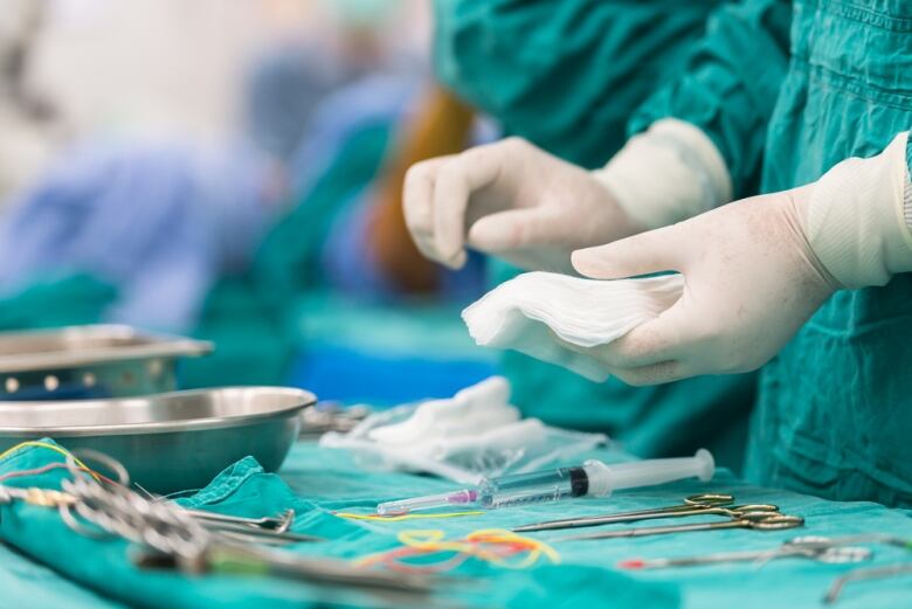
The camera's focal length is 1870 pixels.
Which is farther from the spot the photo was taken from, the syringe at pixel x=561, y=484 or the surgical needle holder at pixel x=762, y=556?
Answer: The syringe is farther.
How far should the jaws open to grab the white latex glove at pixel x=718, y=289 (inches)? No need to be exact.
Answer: Something like 3 inches.
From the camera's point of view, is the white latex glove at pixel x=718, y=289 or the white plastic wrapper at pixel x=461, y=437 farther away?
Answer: That's the white plastic wrapper.
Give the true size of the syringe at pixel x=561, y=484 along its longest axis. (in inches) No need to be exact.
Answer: I make the syringe at pixel x=561, y=484 about 7 inches.
